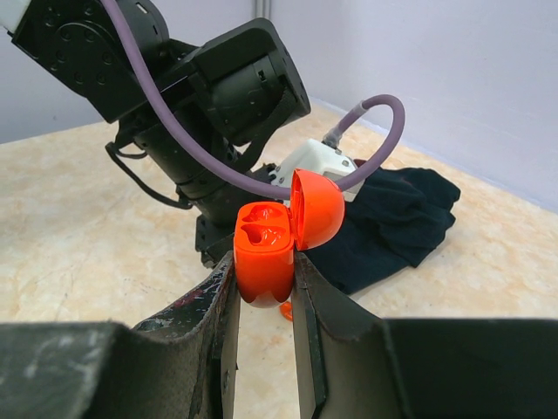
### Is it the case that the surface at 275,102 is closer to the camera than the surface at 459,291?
yes

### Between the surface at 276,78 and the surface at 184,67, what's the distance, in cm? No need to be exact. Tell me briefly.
About 6 cm, straight-line.

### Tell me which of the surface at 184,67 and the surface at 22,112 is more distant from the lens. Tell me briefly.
The surface at 22,112, I'd say.

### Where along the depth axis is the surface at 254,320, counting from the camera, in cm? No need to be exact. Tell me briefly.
Looks like 35 cm.

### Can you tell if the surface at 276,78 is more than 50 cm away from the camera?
no

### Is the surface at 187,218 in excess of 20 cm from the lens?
yes

